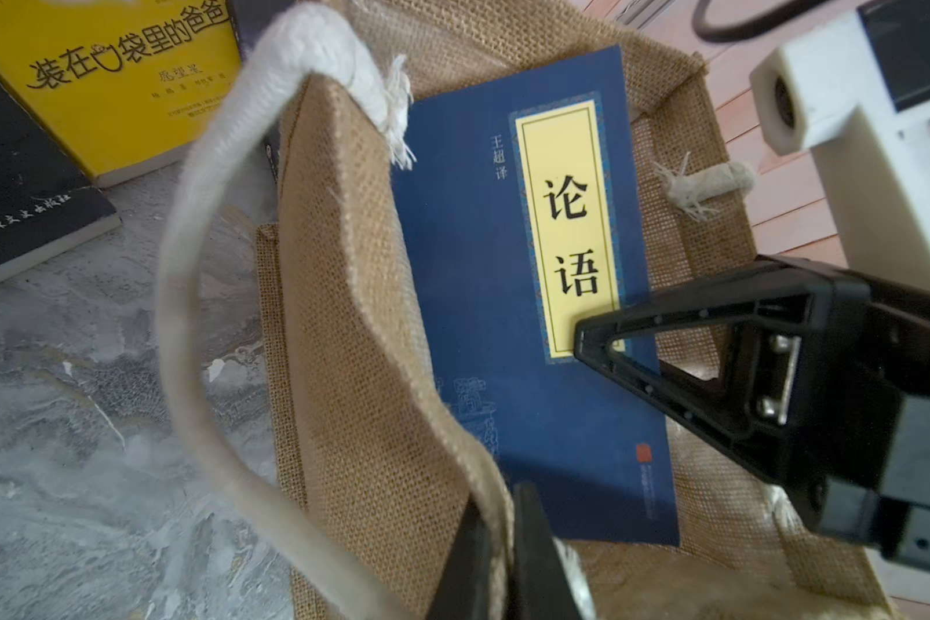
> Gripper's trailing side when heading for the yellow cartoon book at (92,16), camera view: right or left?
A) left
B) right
B
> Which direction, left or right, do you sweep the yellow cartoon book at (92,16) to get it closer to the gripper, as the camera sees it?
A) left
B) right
B
